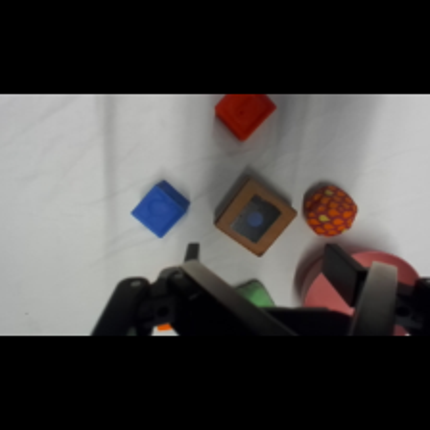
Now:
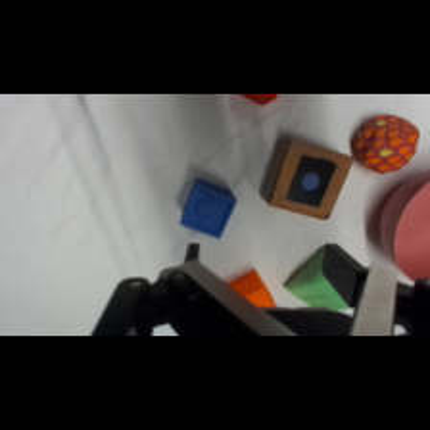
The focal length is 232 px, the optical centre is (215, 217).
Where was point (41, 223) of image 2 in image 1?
[11, 168]
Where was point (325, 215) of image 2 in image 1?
[259, 253]
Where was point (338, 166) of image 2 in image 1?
[282, 214]
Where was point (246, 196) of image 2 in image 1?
[199, 212]
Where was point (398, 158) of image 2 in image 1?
[332, 226]
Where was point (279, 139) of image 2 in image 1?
[245, 174]
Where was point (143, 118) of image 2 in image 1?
[134, 112]
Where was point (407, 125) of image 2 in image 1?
[349, 202]
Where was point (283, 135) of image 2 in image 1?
[249, 172]
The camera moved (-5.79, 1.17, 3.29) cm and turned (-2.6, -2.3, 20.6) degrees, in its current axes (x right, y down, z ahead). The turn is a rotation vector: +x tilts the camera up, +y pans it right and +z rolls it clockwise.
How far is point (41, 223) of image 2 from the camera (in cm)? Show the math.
Match in image 1: (11, 168)
Lens distortion: small
With the camera's turn undone = (11, 168) rotated by (2.6, 2.3, -20.6) degrees = (20, 230)
Shift in x = 20 - 41 = -21 px
Pixels from centre = 20 - 215 = -195 px
Depth = (focal length * move right - pixels from centre * move ahead) / shift = (232 * (-5.79) - (-195) * 3.29) / (-21) = (-1343.28 - (-641.55)) / (-21) = -701.73 / (-21) = 33.4 cm
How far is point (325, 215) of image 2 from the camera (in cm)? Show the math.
Match in image 1: (259, 253)
Lens distortion: small
With the camera's turn undone = (259, 253) rotated by (2.6, 2.3, -20.6) degrees = (276, 223)
Shift in x = 276 - 325 = -49 px
Pixels from centre = 276 - 215 = 61 px
Depth = (focal length * move right - pixels from centre * move ahead) / shift = (232 * (-5.79) - 61 * 3.29) / (-49) = (-1343.28 - 200.69) / (-49) = -1543.97 / (-49) = 31.5 cm
